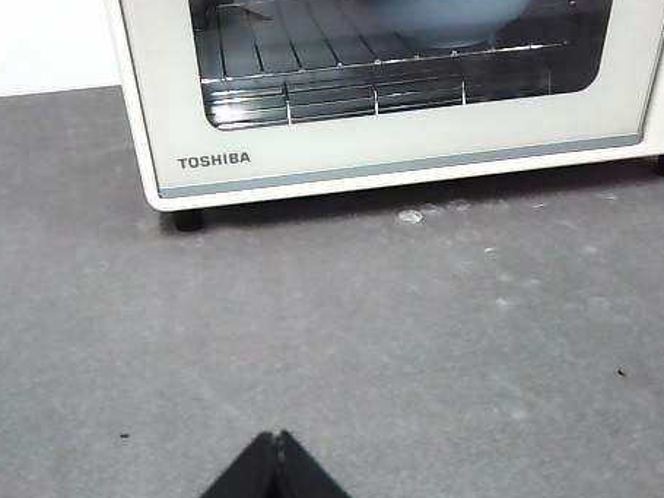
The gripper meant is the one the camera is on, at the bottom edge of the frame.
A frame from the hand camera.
Input: How far is the blue bowl at column 448, row 8 laterally from where the fingertips are in centimeters?
Output: right 9.4
Input: how much further does the gripper need to advance to be level with the blue bowl at column 448, row 8
(Unit: centimeters) Number only.
Output: 29.2
Input: which way in the cam pic up or down so the jaws face the blue bowl at column 448, row 8
Output: up
